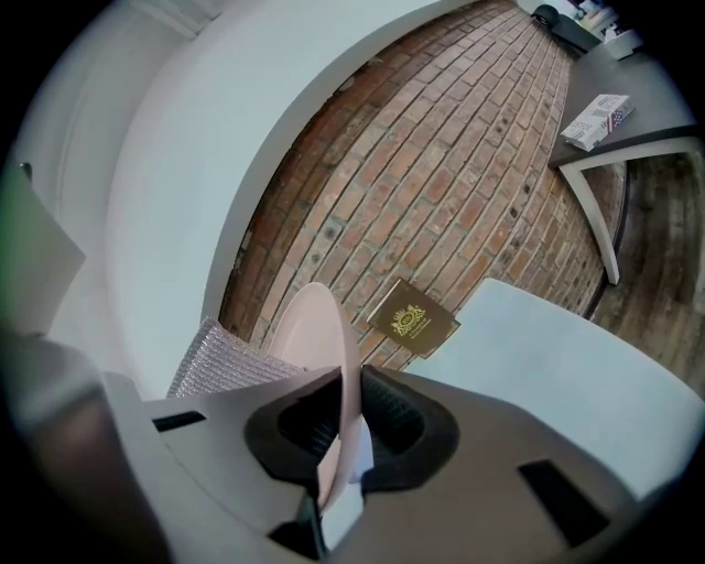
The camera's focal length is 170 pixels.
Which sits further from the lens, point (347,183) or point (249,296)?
point (249,296)
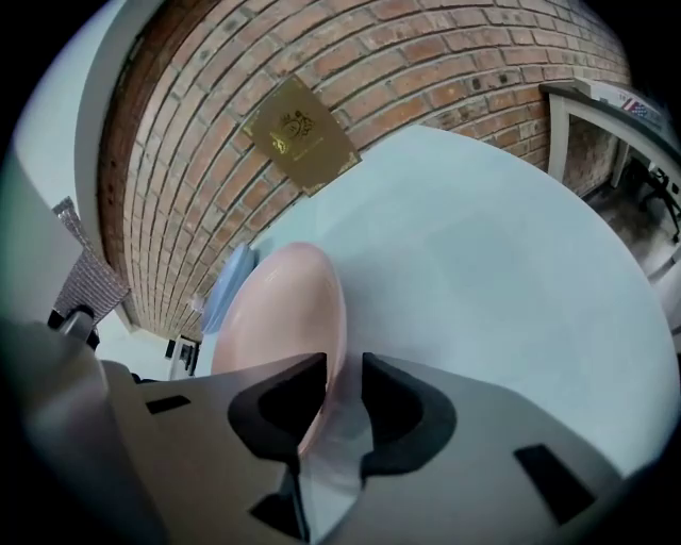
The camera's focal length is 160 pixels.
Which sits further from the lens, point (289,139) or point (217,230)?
point (217,230)
